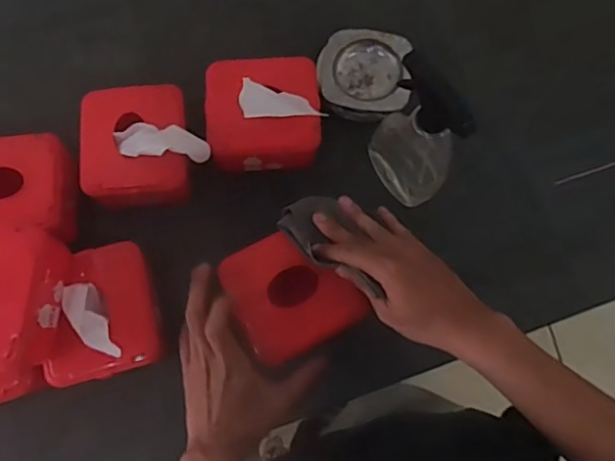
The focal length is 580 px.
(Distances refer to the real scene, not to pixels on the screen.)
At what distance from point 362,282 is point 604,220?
347 millimetres

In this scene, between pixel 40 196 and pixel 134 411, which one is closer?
pixel 40 196

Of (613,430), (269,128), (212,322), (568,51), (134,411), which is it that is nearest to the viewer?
(613,430)

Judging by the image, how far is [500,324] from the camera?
512 millimetres

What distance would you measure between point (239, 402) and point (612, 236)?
48.1 centimetres

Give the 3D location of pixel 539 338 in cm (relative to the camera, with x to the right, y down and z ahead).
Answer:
(52.6, 24.2, 142.1)

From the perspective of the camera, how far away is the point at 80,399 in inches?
26.46

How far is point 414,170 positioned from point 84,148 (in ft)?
1.248

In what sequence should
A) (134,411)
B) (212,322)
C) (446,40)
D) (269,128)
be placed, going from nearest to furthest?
(212,322), (269,128), (134,411), (446,40)

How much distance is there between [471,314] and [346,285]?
0.132 m

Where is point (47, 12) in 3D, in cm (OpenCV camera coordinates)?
(-35.5, -29.7, 72.9)

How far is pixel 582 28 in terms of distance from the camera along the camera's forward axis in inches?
34.22

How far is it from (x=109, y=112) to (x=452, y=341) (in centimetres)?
42.2

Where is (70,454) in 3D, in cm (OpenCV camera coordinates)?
(-26.8, 25.1, 65.1)

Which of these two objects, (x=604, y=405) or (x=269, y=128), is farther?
(x=269, y=128)

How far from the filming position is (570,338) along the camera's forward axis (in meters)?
1.395

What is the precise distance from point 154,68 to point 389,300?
47.8 cm

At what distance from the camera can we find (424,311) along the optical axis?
0.528m

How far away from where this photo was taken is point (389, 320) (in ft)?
1.802

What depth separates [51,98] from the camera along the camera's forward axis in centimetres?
74.8

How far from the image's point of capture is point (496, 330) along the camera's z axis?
1.669ft

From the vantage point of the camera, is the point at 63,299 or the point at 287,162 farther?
the point at 287,162

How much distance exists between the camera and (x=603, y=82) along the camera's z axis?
2.867 feet
